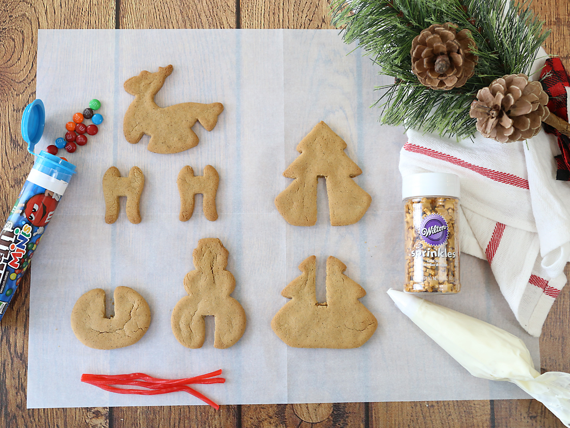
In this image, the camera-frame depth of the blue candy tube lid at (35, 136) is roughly 433 mm.
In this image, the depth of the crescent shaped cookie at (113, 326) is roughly 429 mm.
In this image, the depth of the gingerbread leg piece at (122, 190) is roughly 438 mm.
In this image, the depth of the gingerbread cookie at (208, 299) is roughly 431 mm.
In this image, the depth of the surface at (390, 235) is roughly 444 mm.
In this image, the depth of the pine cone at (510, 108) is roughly 341 mm.
